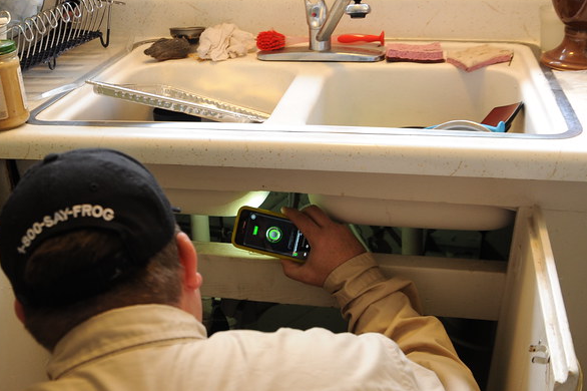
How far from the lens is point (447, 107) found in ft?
4.47

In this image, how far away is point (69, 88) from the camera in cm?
120

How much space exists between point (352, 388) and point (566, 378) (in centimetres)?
21

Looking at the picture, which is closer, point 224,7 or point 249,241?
point 249,241

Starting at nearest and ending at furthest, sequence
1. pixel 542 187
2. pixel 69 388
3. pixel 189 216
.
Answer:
1. pixel 69 388
2. pixel 542 187
3. pixel 189 216

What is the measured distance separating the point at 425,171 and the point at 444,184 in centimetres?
6

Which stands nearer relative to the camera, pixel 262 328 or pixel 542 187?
pixel 542 187

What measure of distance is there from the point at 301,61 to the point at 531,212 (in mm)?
613

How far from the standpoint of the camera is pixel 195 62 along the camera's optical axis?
1.39 meters

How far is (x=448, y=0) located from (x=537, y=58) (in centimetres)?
24

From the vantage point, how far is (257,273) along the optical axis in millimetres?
1093

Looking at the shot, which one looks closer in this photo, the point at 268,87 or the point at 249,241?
the point at 249,241

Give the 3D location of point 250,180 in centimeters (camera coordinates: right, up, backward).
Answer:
(-7, 2, -100)

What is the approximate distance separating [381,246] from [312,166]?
544 millimetres

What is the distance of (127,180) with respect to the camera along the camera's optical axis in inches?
23.2

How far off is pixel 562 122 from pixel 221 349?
65 cm

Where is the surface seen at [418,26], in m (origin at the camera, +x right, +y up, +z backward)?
(0.28, 0.37, -1.49)

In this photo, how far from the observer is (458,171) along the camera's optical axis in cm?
90

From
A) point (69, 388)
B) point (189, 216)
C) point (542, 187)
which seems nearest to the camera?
point (69, 388)

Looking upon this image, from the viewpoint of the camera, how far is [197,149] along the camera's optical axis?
941 mm

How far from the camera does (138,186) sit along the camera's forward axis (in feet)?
1.95

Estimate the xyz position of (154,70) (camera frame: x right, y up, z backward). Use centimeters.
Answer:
(-30, 27, -137)

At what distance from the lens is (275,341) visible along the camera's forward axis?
600mm
